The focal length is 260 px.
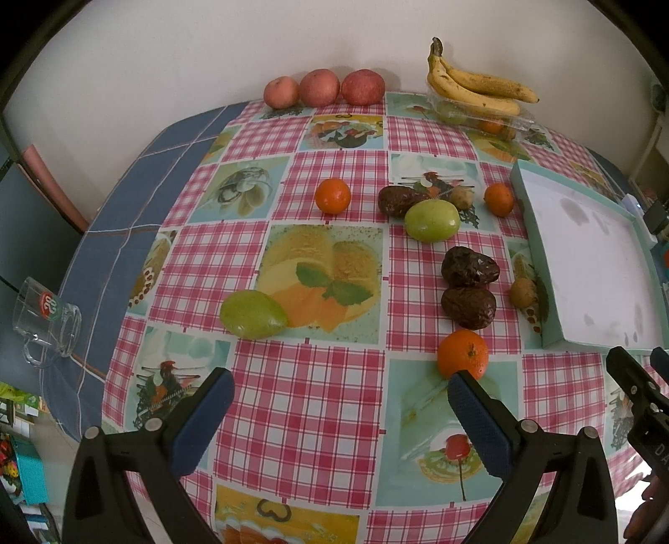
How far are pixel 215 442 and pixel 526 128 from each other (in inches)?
22.09

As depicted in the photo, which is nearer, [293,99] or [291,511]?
[291,511]

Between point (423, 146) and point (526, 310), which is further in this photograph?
point (423, 146)

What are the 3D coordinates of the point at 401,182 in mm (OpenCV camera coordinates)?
(71, -127, 268)

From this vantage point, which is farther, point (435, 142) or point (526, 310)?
point (435, 142)

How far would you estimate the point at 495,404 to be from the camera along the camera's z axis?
0.238 feet

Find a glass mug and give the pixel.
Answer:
(46,322)

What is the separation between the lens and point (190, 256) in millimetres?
249

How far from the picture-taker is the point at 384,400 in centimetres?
17.4

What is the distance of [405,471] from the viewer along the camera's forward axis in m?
0.147

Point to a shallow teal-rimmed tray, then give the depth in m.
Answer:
(528, 218), 0.212 m

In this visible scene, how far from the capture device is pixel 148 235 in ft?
0.902

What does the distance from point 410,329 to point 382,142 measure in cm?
25.3

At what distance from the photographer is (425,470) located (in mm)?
146

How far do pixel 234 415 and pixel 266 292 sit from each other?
10.9 cm

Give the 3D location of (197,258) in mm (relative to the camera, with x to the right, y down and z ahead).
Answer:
(-153, -38, 246)

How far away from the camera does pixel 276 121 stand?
359 mm

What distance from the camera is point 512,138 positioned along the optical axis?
29.8 centimetres

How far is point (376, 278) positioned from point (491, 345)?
0.377ft
